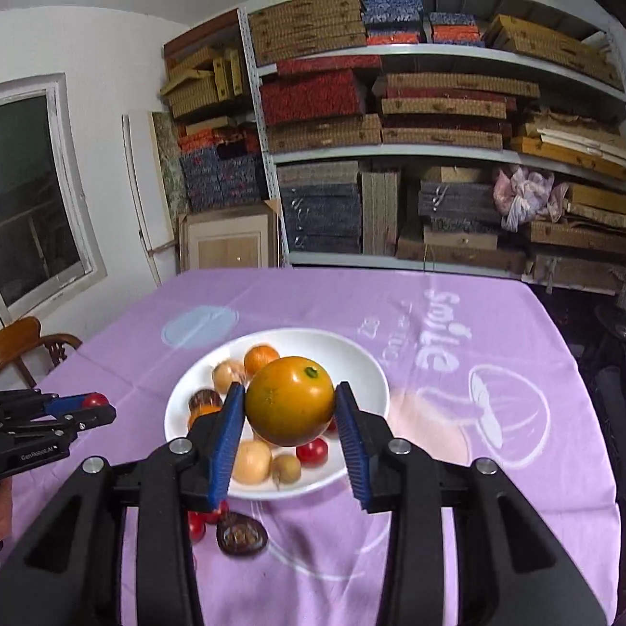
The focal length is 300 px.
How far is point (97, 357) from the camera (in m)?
0.505
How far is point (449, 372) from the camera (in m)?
0.348
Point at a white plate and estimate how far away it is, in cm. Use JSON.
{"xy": [346, 361], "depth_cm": 36.9}
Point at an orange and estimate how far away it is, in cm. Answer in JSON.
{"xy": [261, 355], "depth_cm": 36.9}
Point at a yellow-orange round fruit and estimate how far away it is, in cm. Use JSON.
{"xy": [290, 396], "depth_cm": 11.1}
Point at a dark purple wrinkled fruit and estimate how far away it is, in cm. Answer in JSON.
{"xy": [242, 535], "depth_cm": 19.4}
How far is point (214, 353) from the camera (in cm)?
40.3
